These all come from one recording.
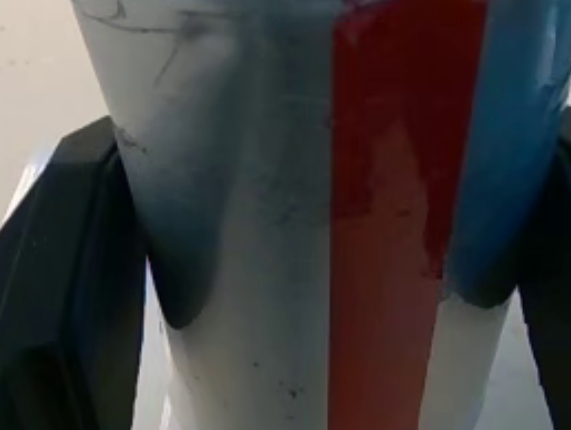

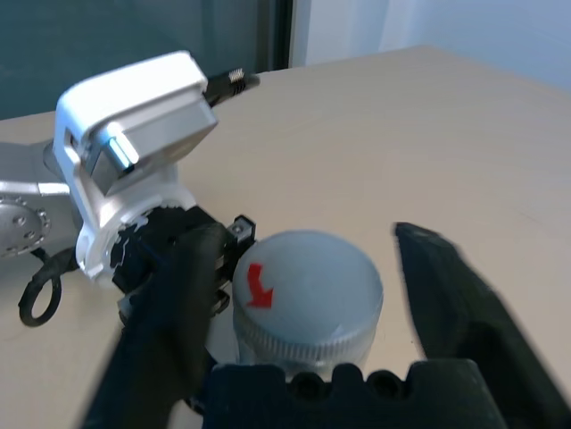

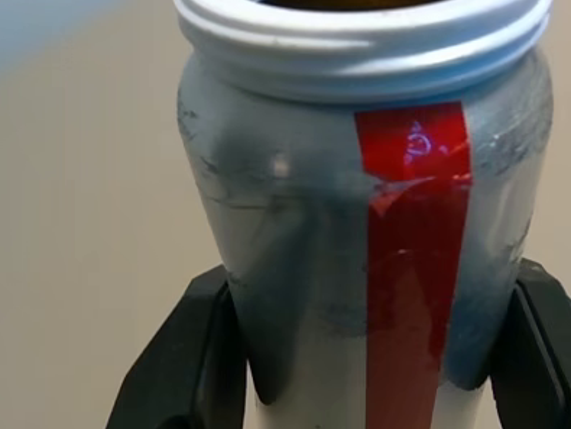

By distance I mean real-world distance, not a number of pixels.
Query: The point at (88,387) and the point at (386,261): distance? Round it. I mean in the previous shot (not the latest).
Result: 30 cm
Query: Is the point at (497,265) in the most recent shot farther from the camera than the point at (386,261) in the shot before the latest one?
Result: Nope
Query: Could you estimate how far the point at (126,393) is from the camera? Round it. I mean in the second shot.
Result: 6 cm
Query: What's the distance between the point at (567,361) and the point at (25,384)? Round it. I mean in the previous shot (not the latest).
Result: 46 cm
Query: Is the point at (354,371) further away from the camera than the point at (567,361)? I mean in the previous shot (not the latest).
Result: Nope
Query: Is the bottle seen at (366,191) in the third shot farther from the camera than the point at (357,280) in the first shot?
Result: Nope
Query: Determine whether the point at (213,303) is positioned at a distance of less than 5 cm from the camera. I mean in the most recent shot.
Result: Nope
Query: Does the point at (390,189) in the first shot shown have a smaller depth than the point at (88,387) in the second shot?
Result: Yep
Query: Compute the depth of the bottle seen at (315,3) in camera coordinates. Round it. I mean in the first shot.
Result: 7 cm
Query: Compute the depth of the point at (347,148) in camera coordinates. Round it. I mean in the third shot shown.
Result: 6 cm
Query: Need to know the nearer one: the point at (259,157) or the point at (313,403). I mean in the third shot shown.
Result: The point at (259,157)
